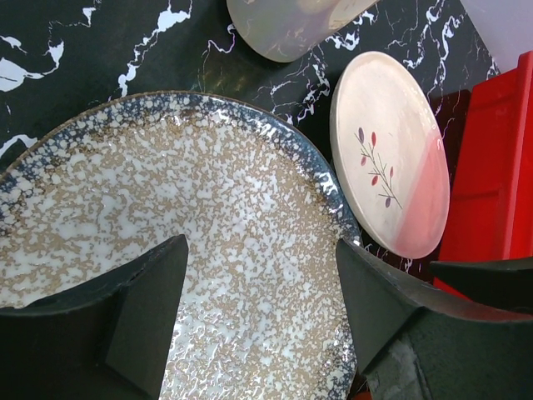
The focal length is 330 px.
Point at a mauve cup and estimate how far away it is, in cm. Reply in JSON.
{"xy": [281, 29], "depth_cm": 23.2}
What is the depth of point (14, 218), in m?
0.158
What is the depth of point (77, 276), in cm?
17.6
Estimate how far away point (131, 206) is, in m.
0.195
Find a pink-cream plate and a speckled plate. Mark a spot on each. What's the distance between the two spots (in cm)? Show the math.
Pink-cream plate: pixel (389, 157), depth ≈ 31.9 cm
Speckled plate: pixel (146, 168), depth ≈ 20.1 cm
Difference in the image plane ≈ 19.6 cm
Depth difference = 31.9 - 20.1 = 11.8 cm
Straight-line distance = sqrt(difference in the image plane^2 + depth difference^2) = sqrt(19.6^2 + 11.8^2) = 22.9 cm
